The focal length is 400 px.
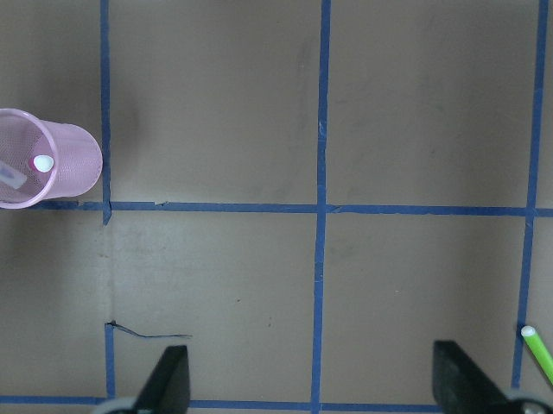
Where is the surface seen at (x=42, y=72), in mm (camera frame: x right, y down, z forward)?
(-263, -152, 447)

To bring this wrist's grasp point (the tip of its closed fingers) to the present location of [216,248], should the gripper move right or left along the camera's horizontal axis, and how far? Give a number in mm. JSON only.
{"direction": "left", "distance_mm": 84}

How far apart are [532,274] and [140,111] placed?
490 mm

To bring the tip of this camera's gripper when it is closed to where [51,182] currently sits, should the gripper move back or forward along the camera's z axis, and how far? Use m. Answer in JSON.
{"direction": "forward", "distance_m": 0.198}

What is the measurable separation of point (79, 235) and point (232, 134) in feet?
0.705

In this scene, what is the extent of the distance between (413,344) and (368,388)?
0.252ft

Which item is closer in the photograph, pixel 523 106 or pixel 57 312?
pixel 523 106

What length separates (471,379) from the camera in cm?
11.8

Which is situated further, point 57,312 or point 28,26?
point 57,312

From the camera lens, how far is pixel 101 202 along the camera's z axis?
1.518ft

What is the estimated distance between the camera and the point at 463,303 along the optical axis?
0.472 metres

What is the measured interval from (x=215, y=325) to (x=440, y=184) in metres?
0.309

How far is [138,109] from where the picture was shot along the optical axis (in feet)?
1.479

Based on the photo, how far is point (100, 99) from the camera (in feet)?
1.477

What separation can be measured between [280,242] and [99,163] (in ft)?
0.726

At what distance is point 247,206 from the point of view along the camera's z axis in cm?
46.2

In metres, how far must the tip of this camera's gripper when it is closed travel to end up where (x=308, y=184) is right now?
0.311

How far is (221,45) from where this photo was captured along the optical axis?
442 millimetres

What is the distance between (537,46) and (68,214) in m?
0.560

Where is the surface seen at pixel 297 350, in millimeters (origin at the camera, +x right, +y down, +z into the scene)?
(24, 171, 482)

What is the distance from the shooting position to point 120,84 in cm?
44.8

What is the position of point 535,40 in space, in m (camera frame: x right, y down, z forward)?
(0.283, -0.184, 0.437)

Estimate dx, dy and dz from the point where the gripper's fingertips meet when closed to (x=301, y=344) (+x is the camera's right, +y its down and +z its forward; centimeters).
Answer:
(1.7, 10.6, 32.1)

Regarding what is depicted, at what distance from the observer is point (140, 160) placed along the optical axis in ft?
1.501
